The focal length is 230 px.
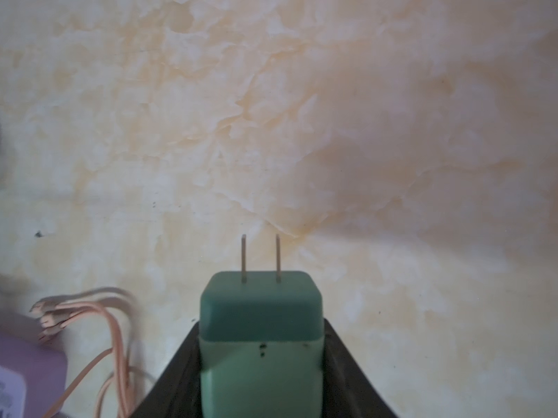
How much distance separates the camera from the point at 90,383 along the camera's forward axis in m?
0.196

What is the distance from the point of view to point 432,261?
6.01 inches

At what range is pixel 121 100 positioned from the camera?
0.201 meters

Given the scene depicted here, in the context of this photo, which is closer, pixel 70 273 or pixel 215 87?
pixel 215 87

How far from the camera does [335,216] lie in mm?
163

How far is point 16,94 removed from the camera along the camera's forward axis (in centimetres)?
22.6

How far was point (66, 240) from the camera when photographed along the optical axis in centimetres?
20.7

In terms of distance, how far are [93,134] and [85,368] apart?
0.196m

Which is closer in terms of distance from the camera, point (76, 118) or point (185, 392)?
point (185, 392)

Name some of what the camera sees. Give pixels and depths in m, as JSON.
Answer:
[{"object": "green plug", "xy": [261, 347], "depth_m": 0.076}]

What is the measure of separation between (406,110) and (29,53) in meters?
0.369

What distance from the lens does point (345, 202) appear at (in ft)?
0.532

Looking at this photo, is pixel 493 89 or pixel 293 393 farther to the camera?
pixel 493 89

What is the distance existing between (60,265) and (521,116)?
0.366 metres

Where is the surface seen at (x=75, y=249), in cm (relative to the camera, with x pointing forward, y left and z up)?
(20.5, 19.0, -3.5)

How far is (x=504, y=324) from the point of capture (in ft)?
0.479

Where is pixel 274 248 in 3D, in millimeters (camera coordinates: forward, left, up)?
(171, 4, -26)

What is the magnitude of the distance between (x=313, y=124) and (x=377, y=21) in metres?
0.078
